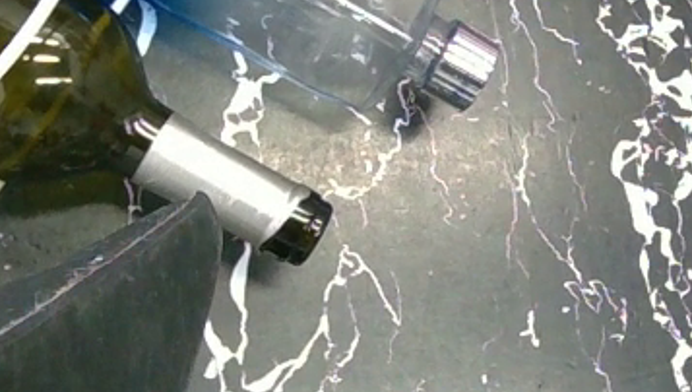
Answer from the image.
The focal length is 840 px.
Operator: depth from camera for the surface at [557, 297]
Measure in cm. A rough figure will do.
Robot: 39 cm
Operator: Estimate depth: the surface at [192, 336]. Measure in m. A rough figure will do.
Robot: 0.15 m
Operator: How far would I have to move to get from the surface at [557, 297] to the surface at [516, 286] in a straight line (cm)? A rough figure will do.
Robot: 2 cm
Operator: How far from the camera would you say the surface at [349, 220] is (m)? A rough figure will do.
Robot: 0.37 m
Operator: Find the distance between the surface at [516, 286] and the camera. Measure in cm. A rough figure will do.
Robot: 39 cm
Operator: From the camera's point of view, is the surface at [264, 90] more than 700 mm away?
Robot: no
